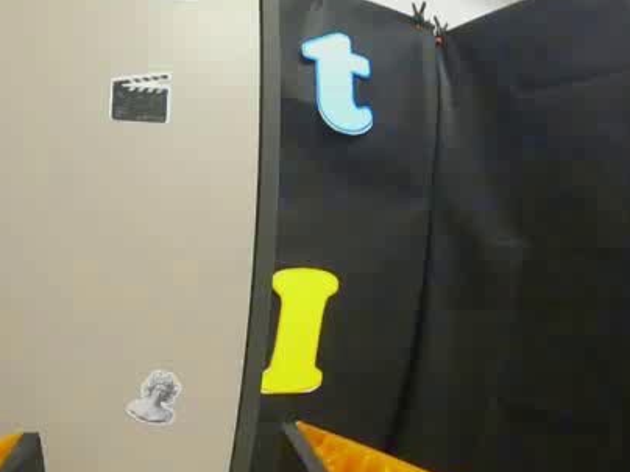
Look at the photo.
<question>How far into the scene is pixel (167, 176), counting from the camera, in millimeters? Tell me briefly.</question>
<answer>Around 366 mm.</answer>
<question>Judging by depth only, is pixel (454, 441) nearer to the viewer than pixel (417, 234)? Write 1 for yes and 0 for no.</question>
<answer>1</answer>
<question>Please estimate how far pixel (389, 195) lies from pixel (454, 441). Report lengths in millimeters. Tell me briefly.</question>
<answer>Straight line: 677 mm.</answer>
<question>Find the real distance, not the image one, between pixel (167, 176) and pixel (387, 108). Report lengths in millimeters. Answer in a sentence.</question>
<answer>My estimate is 967 mm.</answer>
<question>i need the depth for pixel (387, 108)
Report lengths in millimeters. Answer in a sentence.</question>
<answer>It's roughly 1229 mm from the lens.</answer>
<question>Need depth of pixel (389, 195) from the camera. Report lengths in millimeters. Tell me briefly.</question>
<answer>Roughly 1227 mm from the viewpoint.</answer>
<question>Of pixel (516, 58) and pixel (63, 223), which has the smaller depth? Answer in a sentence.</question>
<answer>It's pixel (63, 223).</answer>
